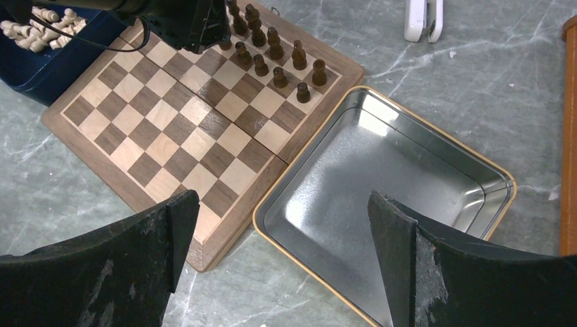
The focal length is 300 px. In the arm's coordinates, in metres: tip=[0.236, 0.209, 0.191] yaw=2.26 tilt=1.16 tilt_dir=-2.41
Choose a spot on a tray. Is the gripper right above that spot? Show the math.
Tray: pixel (375, 149)
Going straight down, the gripper lands at: (305, 226)
Error right in the picture: about 0.081 m
Error up in the picture: about 0.085 m
Picture right, in the arm's axes = (cos(yaw), sin(yaw)) = (cos(2.26), sin(2.26)) = (-0.636, 0.772)
Picture up, in the arm's axes = (-sin(yaw), cos(yaw)) = (-0.772, -0.636)
Move = error right * picture right + error up * picture up = 0.081 * (-0.636, 0.772) + 0.085 * (-0.772, -0.636) = (-0.117, 0.008) m
Goal = tip + move = (0.236, 0.209) + (-0.117, 0.008) = (0.119, 0.217) m
Length of the move = sqrt((-0.117)^2 + 0.008^2) = 0.117 m
Lined up (within 0.02 m)? 0.117 >= 0.02, so no
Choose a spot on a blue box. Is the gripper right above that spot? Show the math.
Blue box: pixel (39, 74)
Going straight down, the gripper lands at: (305, 226)
Error right in the picture: about -0.305 m
Error up in the picture: about 0.168 m
Picture right, in the arm's axes = (cos(yaw), sin(yaw)) = (cos(2.26), sin(2.26)) = (-0.636, 0.772)
Picture up, in the arm's axes = (-sin(yaw), cos(yaw)) = (-0.772, -0.636)
Move = error right * picture right + error up * picture up = -0.305 * (-0.636, 0.772) + 0.168 * (-0.772, -0.636) = (0.064, -0.342) m
Goal = tip + move = (0.236, 0.209) + (0.064, -0.342) = (0.300, -0.133) m
Length of the move = sqrt(0.064^2 + (-0.342)^2) = 0.348 m
Lined up (within 0.02 m)? 0.348 >= 0.02, so no
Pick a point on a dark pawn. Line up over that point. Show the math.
Dark pawn: pixel (261, 67)
Going straight down, the gripper lands at: (305, 226)
Error right in the picture: about -0.048 m
Error up in the picture: about 0.177 m
Picture right, in the arm's axes = (cos(yaw), sin(yaw)) = (cos(2.26), sin(2.26)) = (-0.636, 0.772)
Picture up, in the arm's axes = (-sin(yaw), cos(yaw)) = (-0.772, -0.636)
Move = error right * picture right + error up * picture up = -0.048 * (-0.636, 0.772) + 0.177 * (-0.772, -0.636) = (-0.106, -0.150) m
Goal = tip + move = (0.236, 0.209) + (-0.106, -0.150) = (0.130, 0.059) m
Length of the move = sqrt((-0.106)^2 + (-0.150)^2) = 0.184 m
Already lined up (within 0.02 m)? 0.184 >= 0.02, so no
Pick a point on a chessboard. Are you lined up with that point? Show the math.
Chessboard: pixel (179, 120)
Going straight down, the gripper lands at: (305, 226)
Error right in the picture: about -0.145 m
Error up in the picture: about 0.118 m
Picture right, in the arm's axes = (cos(yaw), sin(yaw)) = (cos(2.26), sin(2.26)) = (-0.636, 0.772)
Picture up, in the arm's axes = (-sin(yaw), cos(yaw)) = (-0.772, -0.636)
Move = error right * picture right + error up * picture up = -0.145 * (-0.636, 0.772) + 0.118 * (-0.772, -0.636) = (0.001, -0.187) m
Goal = tip + move = (0.236, 0.209) + (0.001, -0.187) = (0.237, 0.022) m
Length of the move = sqrt(0.001^2 + (-0.187)^2) = 0.187 m
Lined up (within 0.02 m)? 0.187 >= 0.02, so no
